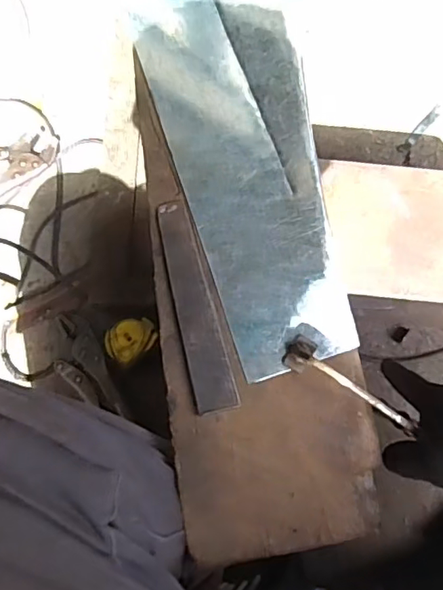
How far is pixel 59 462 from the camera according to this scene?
329 millimetres

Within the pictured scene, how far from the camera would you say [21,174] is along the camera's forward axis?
77.0 cm

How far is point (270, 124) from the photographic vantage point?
45.6 cm

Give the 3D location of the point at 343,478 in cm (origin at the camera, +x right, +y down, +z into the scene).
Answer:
(9.7, 14.2, 41.9)

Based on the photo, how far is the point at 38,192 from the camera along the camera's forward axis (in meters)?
0.784

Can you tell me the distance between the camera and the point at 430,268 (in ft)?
1.513

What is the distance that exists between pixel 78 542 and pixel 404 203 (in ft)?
1.206

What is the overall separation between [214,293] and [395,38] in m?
0.562

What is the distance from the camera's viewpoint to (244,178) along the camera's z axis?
0.452m

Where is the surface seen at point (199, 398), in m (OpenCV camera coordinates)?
(-0.015, 0.079, 0.428)

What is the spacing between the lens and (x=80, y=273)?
0.749m

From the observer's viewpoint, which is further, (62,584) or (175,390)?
(175,390)

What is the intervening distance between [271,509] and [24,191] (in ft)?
1.885

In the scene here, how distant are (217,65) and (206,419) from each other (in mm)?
307

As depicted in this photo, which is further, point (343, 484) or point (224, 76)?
point (224, 76)

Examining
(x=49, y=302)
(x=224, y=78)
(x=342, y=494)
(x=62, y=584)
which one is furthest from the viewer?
(x=49, y=302)

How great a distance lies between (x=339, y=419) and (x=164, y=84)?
0.325m

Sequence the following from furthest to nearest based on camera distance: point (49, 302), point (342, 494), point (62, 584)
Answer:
point (49, 302)
point (342, 494)
point (62, 584)

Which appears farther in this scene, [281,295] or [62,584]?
[281,295]

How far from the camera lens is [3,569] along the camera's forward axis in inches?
11.45

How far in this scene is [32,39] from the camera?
31.94 inches

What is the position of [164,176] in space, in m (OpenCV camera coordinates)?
(-0.048, -0.104, 0.463)

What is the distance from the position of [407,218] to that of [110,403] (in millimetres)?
448
